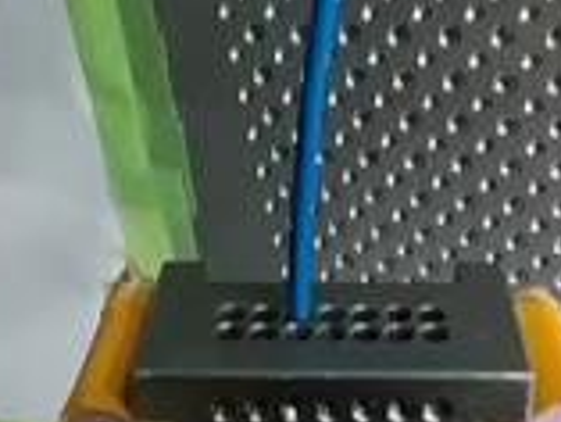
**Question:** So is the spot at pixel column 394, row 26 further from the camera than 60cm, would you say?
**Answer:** no

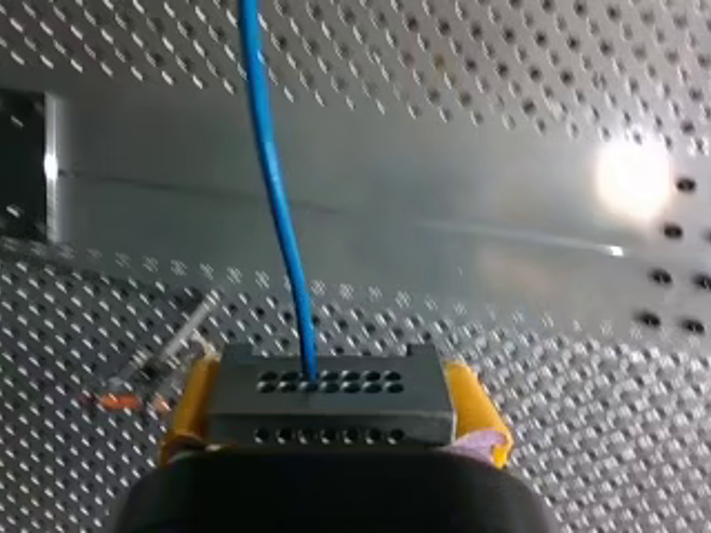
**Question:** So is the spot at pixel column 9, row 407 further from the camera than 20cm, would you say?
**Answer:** yes

